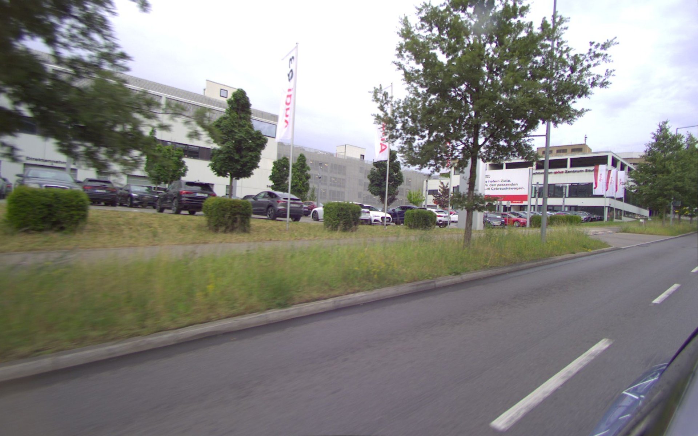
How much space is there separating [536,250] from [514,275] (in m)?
3.90

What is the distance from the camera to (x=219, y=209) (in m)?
12.9

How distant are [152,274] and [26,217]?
679 cm

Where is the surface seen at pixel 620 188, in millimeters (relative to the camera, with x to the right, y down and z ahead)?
(39187, -3496, 51293)

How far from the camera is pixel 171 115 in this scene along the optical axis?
5.19 metres

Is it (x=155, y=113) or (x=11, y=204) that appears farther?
(x=11, y=204)

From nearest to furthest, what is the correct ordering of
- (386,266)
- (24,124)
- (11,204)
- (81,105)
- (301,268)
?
(81,105) < (24,124) < (301,268) < (386,266) < (11,204)

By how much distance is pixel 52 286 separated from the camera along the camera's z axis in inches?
203

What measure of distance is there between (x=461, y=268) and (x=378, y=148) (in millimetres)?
12763

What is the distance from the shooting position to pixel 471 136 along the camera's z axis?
40.6 ft

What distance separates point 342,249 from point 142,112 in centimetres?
566

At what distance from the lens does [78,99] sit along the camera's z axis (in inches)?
169

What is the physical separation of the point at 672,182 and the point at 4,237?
156 ft

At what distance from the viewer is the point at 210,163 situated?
19.8 meters

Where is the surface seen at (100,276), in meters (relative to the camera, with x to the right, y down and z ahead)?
(-3.74, 0.92, 5.53)

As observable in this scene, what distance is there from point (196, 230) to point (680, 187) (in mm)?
45792

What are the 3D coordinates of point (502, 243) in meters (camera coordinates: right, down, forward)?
(4.93, 0.91, 11.22)

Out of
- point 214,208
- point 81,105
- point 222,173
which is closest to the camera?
point 81,105

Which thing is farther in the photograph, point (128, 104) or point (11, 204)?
point (11, 204)

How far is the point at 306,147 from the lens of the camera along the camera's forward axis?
71.1 metres

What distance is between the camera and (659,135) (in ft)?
120

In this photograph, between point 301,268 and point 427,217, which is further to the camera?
point 427,217

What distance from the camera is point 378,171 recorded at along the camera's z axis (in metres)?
27.4
